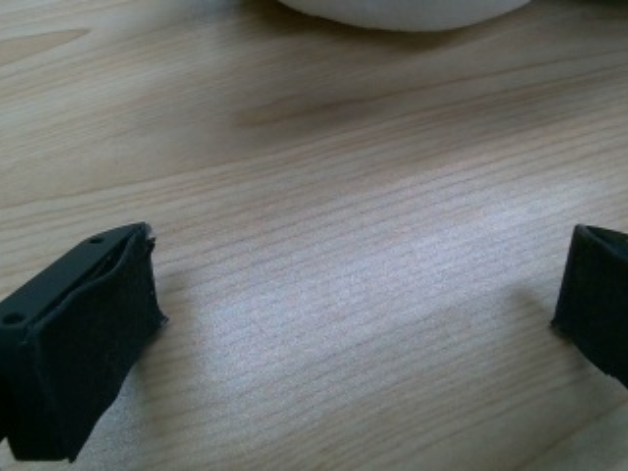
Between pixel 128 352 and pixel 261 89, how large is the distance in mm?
83

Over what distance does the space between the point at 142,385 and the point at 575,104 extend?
136 mm

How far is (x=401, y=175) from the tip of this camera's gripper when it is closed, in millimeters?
23

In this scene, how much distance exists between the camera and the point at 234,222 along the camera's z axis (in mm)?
107

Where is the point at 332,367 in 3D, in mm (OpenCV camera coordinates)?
(4, 29, 93)

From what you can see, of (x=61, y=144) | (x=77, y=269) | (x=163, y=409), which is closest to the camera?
(x=77, y=269)

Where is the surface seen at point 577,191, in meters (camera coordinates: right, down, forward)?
(0.069, -0.011, 0.110)

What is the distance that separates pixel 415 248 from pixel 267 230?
3.6 cm

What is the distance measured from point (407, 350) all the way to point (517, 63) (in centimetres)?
9.5

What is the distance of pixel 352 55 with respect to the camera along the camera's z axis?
5.16 inches

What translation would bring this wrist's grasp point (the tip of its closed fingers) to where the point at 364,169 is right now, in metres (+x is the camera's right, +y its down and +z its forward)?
(0.004, -0.020, 0.002)

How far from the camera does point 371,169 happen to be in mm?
114

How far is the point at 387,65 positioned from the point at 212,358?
97 millimetres

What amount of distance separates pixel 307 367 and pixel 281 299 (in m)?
0.017

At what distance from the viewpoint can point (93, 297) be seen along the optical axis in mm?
67

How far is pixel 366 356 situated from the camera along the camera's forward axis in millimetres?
94

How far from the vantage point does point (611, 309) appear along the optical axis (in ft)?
0.243

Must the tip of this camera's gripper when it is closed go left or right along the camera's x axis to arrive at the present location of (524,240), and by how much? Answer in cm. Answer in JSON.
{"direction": "right", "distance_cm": 4.2}

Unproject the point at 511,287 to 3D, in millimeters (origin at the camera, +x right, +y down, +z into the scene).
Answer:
(46, 12, 100)

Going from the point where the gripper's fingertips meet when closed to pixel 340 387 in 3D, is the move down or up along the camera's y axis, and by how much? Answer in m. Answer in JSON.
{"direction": "down", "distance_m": 0.031}

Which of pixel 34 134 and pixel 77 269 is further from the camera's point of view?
pixel 34 134

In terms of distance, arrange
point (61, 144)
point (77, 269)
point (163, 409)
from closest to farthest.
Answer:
point (77, 269), point (163, 409), point (61, 144)

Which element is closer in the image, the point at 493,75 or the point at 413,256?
the point at 413,256

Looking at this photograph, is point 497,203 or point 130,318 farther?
point 497,203

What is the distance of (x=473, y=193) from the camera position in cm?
11.0

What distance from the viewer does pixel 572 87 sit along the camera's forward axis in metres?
0.125

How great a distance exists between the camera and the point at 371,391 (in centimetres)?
9.1
